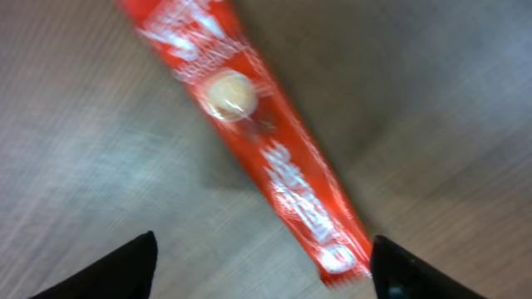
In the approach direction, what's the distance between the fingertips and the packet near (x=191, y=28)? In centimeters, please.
3.1
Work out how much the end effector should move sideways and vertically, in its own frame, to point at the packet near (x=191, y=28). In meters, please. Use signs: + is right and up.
-0.025, 0.070
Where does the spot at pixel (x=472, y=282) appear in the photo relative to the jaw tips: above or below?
below
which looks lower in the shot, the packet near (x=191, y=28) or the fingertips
the fingertips
